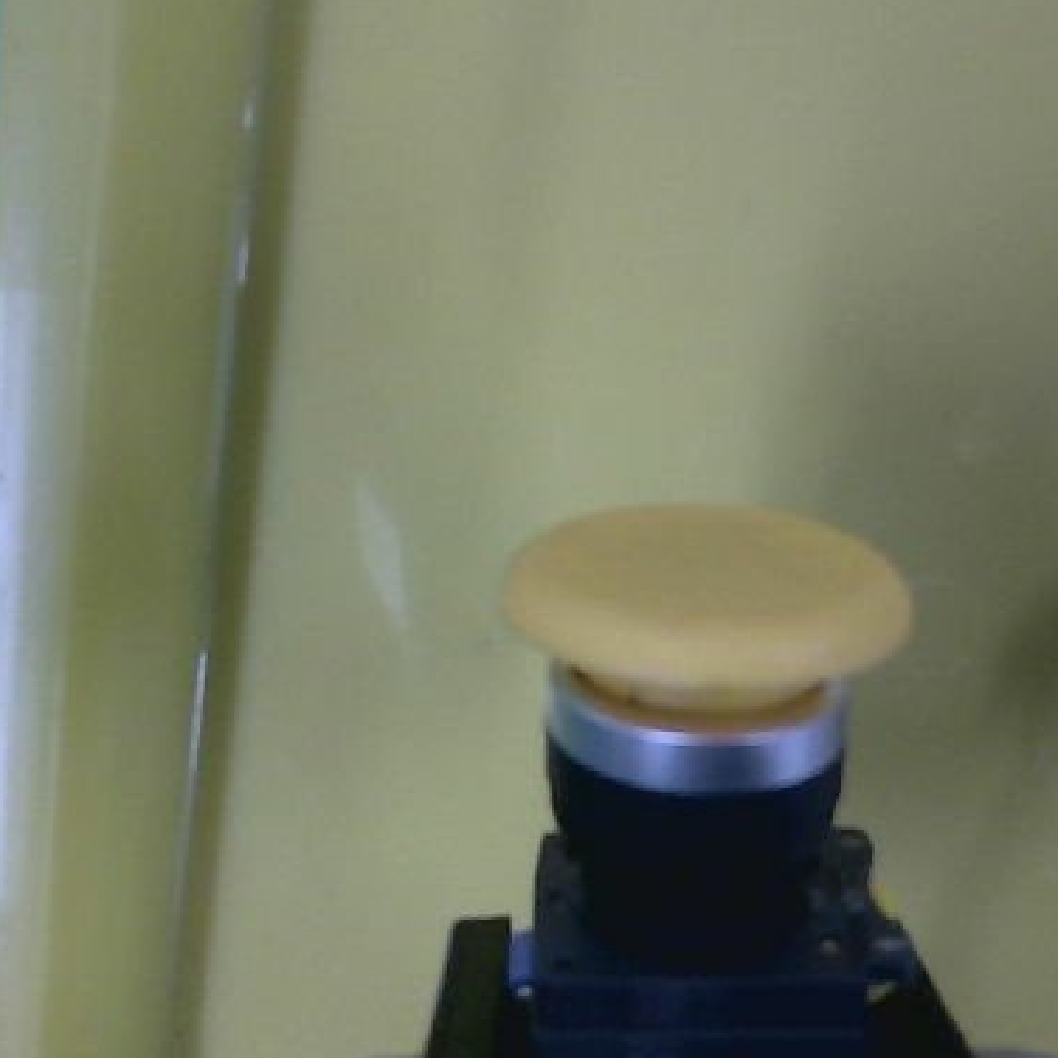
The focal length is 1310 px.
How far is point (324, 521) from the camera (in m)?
0.193
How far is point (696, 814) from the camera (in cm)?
13.1
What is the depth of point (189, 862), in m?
0.203
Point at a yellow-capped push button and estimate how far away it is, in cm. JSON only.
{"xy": [699, 609], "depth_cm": 13.4}
